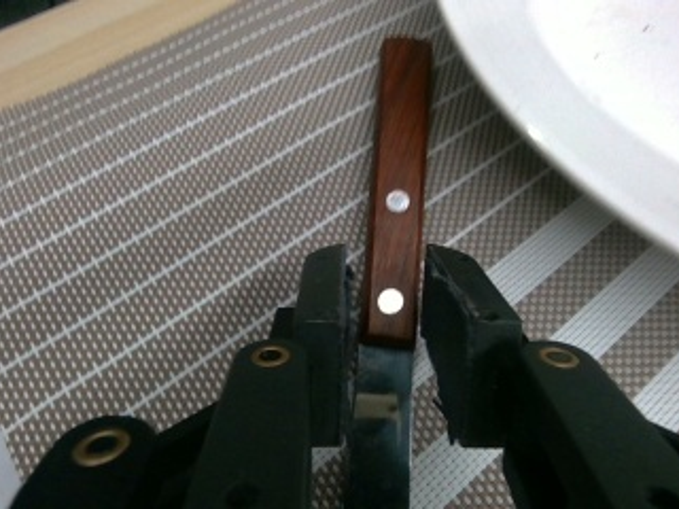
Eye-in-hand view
Operator: Would a person carrying the red-brown wooden handle at (406, 54) over to the brown-and-white striped placemat at (132, 202) have to move it toward the right or the left side of the photo?
Robot: Left
Operator: Would the white plate at (643, 85) need to be nudged right or left to be horizontally centred in the image?
Robot: Left
Operator: Assuming the brown-and-white striped placemat at (132, 202) stays put, should the red-brown wooden handle at (406, 54) be carried down or up in the picture to reach it?
Robot: Down
